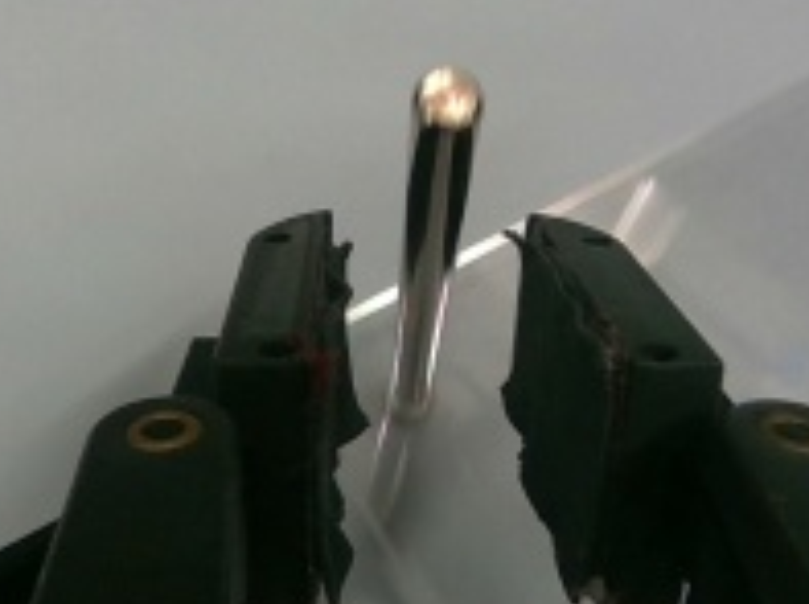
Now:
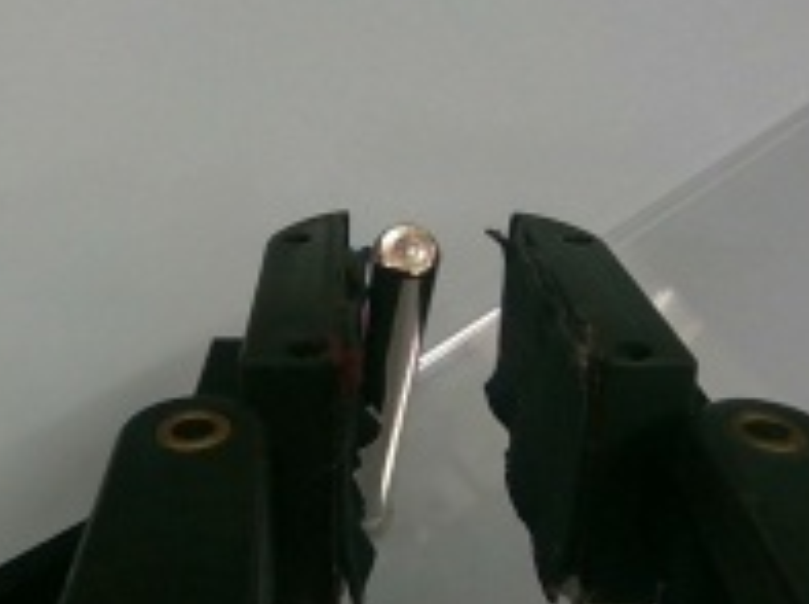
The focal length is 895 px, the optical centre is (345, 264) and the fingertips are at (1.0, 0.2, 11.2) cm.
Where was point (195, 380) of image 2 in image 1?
[174, 377]
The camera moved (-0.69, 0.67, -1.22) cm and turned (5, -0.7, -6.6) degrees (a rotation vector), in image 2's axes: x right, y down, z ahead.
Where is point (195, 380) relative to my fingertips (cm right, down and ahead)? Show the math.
Match in image 1: (174, 377)
Lens distortion: small
With the camera's turn undone = (174, 377) rotated by (-5, 0.7, 6.6) degrees = (166, 437)
Shift in y = 437 - 380 = 57 px
Pixels from centre = 437 - 264 = 173 px
Depth = (focal length · move down - pixels from centre · move ahead) / shift = (895 · 0.67 - 173 · (-1.22)) / 57 = (599.65 - (-211.06)) / 57 = 810.71 / 57 = 14.2 cm
Right of the camera = (x - centre x) · depth / focal length = (195 - 345) · 14.2 / 895 = -2.4 cm
Down from the camera = (y - centre y) · depth / focal length = (380 - 264) · 14.2 / 895 = 1.8 cm
Offset = (right, down, depth) - fingertips = (-2.4, 1.8, 14.2) - (1.0, 0.2, 11.2) = (-3.4, 1.6, 3.0) cm
Between the fingers? no
